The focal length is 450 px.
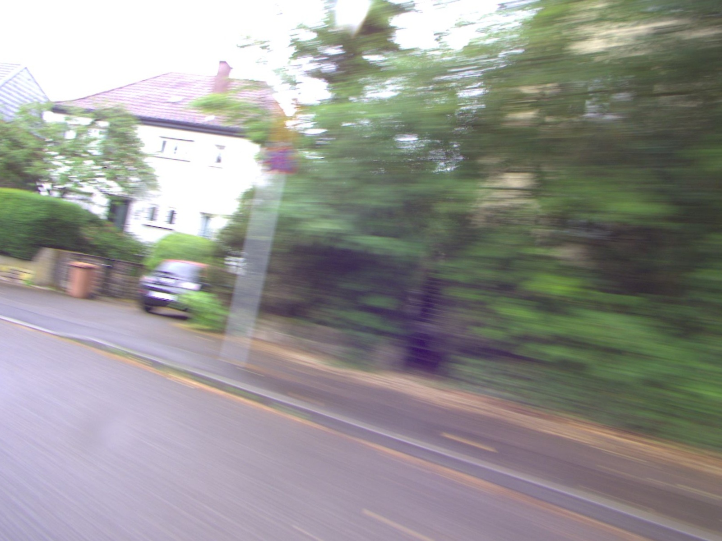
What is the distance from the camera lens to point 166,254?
1441cm

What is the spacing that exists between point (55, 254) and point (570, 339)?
42.7ft

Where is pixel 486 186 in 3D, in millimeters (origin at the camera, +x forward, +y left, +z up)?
(5690, -1600, 1022)

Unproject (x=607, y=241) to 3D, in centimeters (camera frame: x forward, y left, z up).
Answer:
(1003, -557, 62)

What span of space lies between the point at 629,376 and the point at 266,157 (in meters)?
5.73

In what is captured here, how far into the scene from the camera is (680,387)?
571 centimetres

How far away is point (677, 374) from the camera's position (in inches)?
206

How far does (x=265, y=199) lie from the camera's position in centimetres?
908

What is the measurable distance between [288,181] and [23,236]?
9.13 metres

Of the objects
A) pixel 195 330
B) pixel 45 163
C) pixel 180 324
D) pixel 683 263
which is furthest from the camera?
pixel 45 163

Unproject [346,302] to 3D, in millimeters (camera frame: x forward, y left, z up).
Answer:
(8699, 286, -611)

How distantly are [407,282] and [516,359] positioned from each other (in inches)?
144

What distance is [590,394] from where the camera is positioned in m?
6.01

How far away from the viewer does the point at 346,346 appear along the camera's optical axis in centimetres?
790

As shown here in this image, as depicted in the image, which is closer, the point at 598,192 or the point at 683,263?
the point at 598,192

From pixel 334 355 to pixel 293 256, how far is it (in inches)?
76.2

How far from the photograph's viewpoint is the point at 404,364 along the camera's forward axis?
799 centimetres

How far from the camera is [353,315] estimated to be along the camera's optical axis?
25.0 feet

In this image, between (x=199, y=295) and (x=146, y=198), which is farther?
(x=146, y=198)

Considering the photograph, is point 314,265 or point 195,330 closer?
point 314,265

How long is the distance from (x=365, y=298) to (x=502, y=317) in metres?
2.44

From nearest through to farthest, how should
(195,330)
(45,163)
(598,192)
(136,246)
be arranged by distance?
(598,192) < (195,330) < (45,163) < (136,246)

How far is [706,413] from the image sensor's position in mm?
5215
